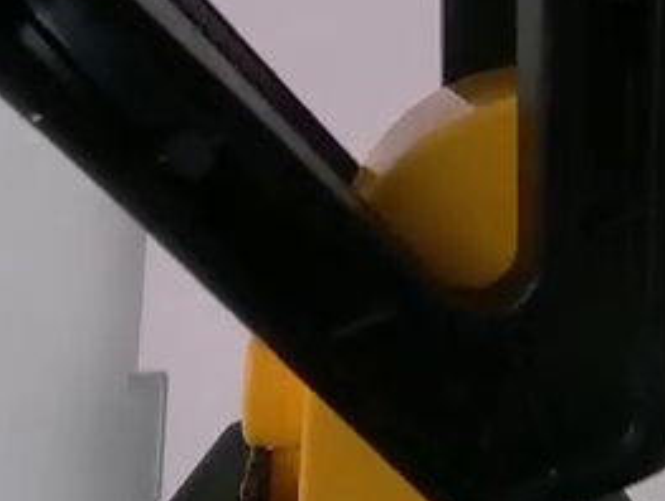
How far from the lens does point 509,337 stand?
0.058 m

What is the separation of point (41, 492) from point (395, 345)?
0.482 meters

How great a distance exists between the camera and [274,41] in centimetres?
45.1

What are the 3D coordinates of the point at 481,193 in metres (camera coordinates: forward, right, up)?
(0.067, 0.010, 0.004)

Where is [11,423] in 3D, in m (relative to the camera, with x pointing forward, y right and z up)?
(0.498, -0.155, -0.082)

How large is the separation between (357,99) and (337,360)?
34.6 cm

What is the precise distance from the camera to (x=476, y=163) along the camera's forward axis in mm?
67

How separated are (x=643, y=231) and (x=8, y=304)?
48.2 cm

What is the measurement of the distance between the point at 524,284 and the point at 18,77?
30 millimetres

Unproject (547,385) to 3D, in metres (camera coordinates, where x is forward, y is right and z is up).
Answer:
(0.059, 0.013, -0.008)

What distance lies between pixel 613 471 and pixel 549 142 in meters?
0.021

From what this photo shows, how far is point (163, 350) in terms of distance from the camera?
49.6cm

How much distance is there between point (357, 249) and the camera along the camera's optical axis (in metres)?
0.055

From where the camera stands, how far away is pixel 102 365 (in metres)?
0.530

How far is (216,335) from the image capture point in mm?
462

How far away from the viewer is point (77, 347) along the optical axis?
0.523 meters

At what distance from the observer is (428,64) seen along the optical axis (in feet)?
1.200
